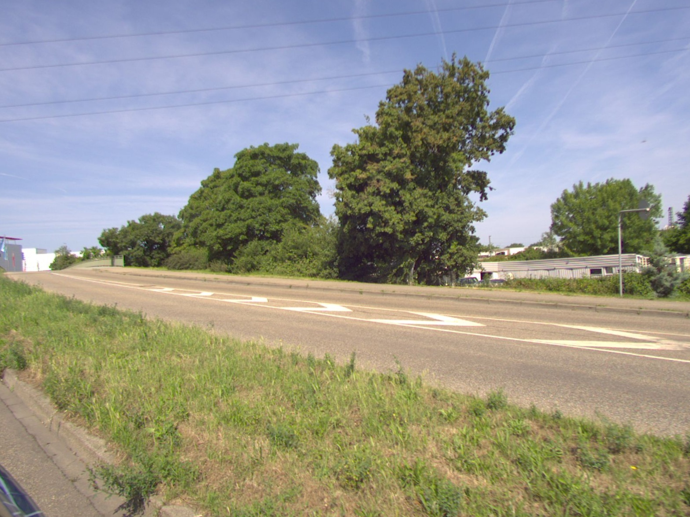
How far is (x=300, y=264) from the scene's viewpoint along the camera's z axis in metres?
26.0

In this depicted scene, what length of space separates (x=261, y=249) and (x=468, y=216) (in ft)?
54.0

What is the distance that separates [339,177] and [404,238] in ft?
19.2

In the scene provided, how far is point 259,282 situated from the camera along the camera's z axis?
69.6 feet

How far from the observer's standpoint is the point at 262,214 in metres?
32.0

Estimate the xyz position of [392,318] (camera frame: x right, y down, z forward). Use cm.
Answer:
(106, 132, 988)

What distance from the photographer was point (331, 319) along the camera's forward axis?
9674mm

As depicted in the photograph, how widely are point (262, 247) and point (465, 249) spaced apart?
53.1 feet

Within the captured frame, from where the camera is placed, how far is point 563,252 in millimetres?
48915

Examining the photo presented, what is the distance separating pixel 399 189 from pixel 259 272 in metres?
10.5

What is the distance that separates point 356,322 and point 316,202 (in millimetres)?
27559

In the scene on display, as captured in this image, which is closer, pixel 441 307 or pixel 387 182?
pixel 441 307

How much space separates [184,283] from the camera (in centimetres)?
2163

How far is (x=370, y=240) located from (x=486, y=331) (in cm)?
1312

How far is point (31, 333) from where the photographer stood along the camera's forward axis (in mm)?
7234

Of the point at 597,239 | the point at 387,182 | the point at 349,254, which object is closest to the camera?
the point at 387,182

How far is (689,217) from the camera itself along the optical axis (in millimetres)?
68364

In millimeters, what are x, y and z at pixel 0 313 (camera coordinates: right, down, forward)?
(-7635, 1188, 9774)

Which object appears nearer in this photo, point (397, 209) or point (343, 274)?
point (397, 209)

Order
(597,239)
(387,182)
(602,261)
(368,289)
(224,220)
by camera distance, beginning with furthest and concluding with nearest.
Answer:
1. (597,239)
2. (602,261)
3. (224,220)
4. (387,182)
5. (368,289)

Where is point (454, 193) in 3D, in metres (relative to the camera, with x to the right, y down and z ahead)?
(5.34, -3.09, 21.41)

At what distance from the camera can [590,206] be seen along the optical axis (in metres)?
46.4

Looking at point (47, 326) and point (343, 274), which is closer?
point (47, 326)
